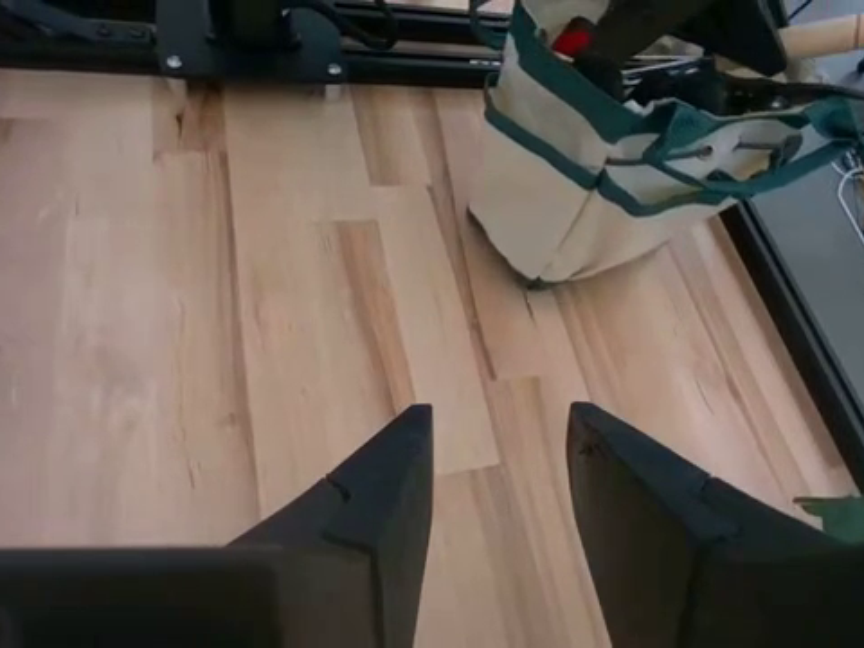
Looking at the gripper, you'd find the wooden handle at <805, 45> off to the right in this shot.
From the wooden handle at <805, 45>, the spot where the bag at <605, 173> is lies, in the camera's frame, 10.6 cm to the left, 6.8 cm down and 0.5 cm back.
